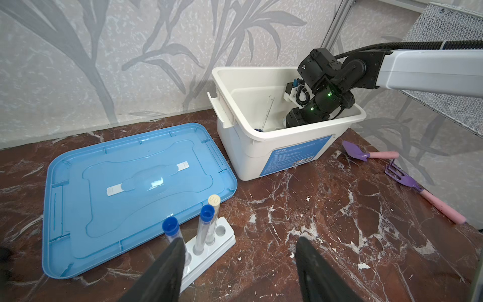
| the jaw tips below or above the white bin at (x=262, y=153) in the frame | below |
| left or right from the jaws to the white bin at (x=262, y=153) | right |
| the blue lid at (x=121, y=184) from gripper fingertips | 36.2 cm |
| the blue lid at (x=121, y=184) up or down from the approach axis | down |
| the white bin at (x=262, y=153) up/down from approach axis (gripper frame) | down: 6.9 cm |
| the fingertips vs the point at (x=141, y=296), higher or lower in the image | higher |
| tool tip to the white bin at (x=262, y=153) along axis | 23.7 cm |
